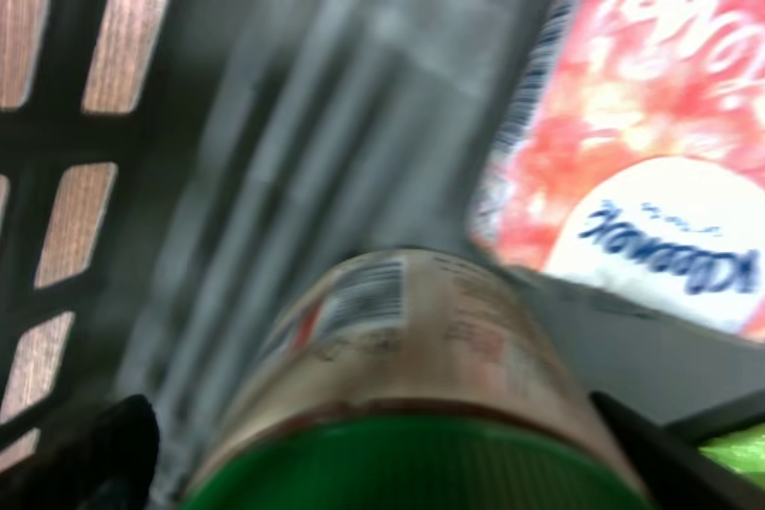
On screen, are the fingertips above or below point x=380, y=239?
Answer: Below.
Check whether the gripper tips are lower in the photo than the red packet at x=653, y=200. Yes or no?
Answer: Yes.
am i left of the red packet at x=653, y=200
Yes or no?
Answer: Yes.
